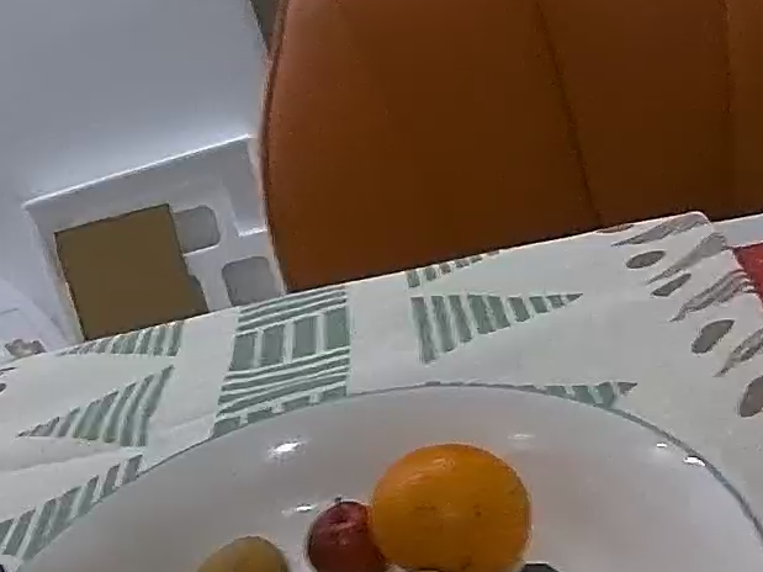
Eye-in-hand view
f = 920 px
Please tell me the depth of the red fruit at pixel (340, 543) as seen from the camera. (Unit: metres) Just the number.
0.257
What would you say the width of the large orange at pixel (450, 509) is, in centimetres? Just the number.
4.4
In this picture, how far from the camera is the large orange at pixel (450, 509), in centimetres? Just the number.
23.2
